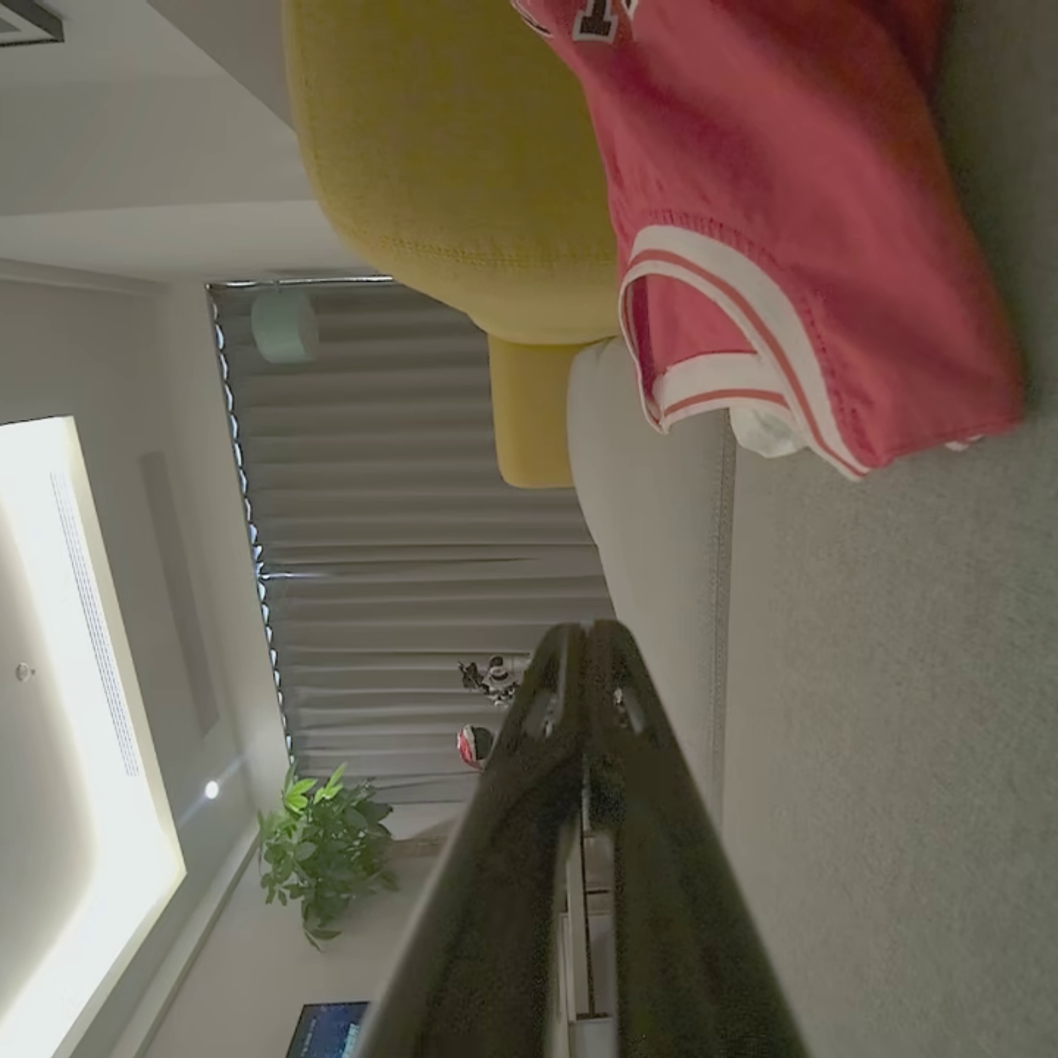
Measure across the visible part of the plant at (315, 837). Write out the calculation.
True size ~ 63.6 cm
Opposite edges: (282, 795), (362, 896)
Size in the image = sqrt((362 - 282)**2 + (896 - 795)**2) = 129 px
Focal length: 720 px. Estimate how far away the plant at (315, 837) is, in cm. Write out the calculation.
Depth = focal length * true size / size in the image = 720 * 63.6 / 129 = 355.0 cm
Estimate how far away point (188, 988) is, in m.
3.191
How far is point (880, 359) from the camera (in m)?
0.178
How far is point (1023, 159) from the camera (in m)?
0.162
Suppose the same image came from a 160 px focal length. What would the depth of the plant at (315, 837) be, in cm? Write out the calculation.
Depth = focal length * true size / size in the image = 160 * 63.6 / 129 = 78.9 cm
